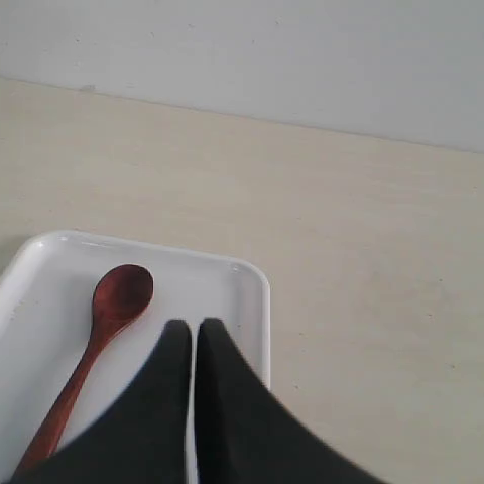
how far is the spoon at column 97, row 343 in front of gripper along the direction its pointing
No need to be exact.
~191mm
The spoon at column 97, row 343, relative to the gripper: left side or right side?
left
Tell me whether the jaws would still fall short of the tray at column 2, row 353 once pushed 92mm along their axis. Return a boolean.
true
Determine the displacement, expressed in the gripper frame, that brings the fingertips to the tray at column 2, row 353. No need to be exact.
130mm to the left, 128mm down and 183mm forward
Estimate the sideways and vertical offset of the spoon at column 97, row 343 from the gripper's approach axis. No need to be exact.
69mm to the left and 126mm down
